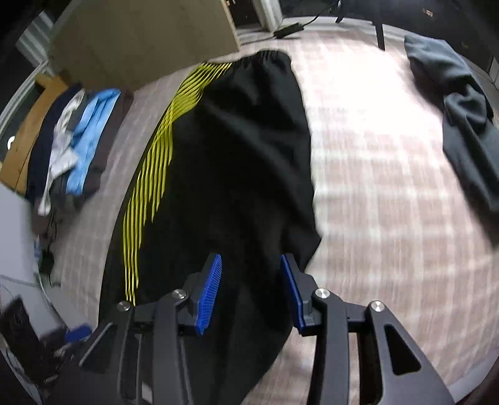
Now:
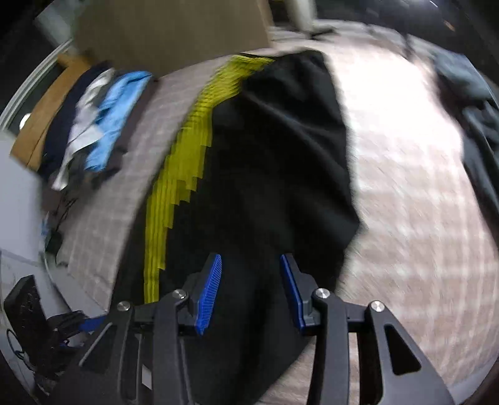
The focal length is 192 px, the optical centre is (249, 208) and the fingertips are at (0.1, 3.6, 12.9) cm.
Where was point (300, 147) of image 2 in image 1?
[260, 156]
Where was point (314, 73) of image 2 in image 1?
[274, 75]
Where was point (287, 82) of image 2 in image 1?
[246, 87]
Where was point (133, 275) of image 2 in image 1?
[115, 290]
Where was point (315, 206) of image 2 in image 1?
[279, 214]
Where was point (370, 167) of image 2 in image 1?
[336, 168]
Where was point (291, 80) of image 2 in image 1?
[250, 85]
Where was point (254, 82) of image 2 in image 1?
[214, 90]
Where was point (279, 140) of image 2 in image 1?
[237, 151]
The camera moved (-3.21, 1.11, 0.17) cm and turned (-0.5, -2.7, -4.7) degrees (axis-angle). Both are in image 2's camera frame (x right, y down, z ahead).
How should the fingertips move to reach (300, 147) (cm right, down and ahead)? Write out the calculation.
Same point in image 1: (260, 156)
Lens distortion: too large to triangulate
Estimated depth ≈ 17.8 cm
Right of the camera ≈ 5.0 cm
Down from the camera ≈ -6.0 cm
Offset = (right, down, depth) − fingertips = (5.0, -6.0, 17.8) − (0.1, 3.6, 12.9) = (4.9, -9.6, 4.9) cm
Would the fingertips close on that exact spot? no
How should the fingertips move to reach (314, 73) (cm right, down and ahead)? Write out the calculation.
Same point in image 1: (274, 75)
Lens distortion: too large to triangulate
Estimated depth ≈ 19.5 cm
Right of the camera ≈ 8.6 cm
Down from the camera ≈ -17.8 cm
Offset = (right, down, depth) − fingertips = (8.6, -17.8, 19.5) − (0.1, 3.6, 12.9) = (8.5, -21.4, 6.6) cm
Would the fingertips close on that exact spot? no
